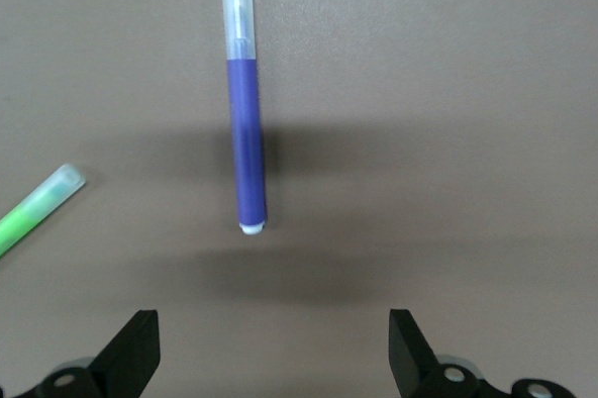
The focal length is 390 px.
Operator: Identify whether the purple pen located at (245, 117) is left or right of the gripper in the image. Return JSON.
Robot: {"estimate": "left"}
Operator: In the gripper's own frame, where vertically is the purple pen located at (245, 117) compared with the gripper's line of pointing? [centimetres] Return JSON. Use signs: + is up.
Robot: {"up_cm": 8.7}
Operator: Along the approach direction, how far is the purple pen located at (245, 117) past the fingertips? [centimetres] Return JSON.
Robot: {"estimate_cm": 5.5}
